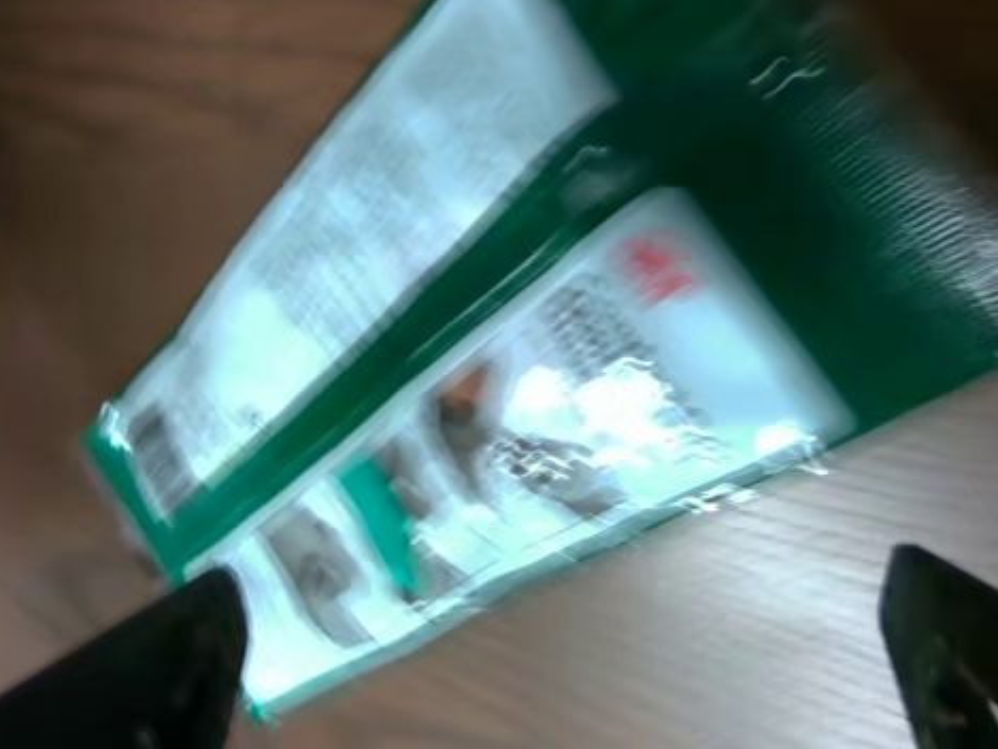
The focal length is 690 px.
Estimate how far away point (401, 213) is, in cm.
18.3
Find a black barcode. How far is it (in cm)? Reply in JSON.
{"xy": [169, 486], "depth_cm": 26.6}
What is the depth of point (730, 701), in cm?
17.0
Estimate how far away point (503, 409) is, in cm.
17.7
